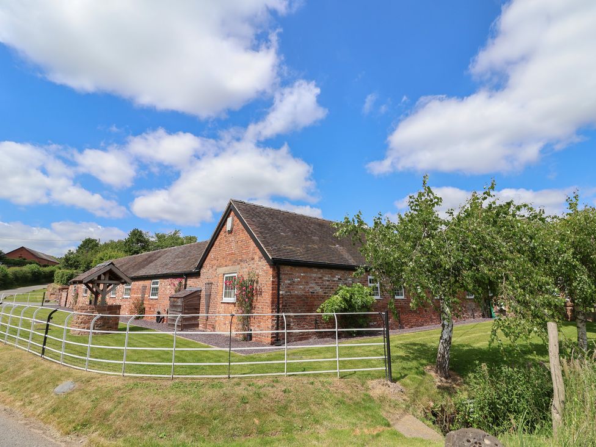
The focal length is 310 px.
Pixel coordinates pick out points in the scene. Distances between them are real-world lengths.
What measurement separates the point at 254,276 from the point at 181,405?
767 centimetres

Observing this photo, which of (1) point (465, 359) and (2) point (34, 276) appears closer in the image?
(1) point (465, 359)

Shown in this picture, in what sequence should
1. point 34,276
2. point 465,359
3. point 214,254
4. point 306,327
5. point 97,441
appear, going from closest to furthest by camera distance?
point 97,441, point 465,359, point 306,327, point 214,254, point 34,276

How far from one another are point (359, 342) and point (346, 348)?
1301 mm

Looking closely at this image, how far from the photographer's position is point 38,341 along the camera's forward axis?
41.5 feet

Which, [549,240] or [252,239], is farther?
[252,239]

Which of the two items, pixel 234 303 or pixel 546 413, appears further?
pixel 234 303

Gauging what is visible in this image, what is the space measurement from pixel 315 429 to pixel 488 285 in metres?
6.35

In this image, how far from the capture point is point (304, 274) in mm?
14375

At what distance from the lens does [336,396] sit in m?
7.75

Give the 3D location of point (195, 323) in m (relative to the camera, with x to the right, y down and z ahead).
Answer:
(-5.98, 5.87, 17.91)

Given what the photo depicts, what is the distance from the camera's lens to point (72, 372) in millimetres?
8633

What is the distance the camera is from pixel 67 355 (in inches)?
376

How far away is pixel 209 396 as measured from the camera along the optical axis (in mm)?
7199

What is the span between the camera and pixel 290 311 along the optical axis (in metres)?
13.7

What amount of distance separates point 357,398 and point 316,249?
8816 millimetres

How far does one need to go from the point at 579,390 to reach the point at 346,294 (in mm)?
8800

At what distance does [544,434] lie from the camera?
6199 mm

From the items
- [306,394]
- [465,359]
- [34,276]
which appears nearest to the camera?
[306,394]

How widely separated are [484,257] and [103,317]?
55.6 ft

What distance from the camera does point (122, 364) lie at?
30.6ft

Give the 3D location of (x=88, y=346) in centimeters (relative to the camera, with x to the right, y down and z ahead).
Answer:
(-595, 350, 872)

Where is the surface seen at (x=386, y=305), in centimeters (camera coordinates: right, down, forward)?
(493, 456, 1702)
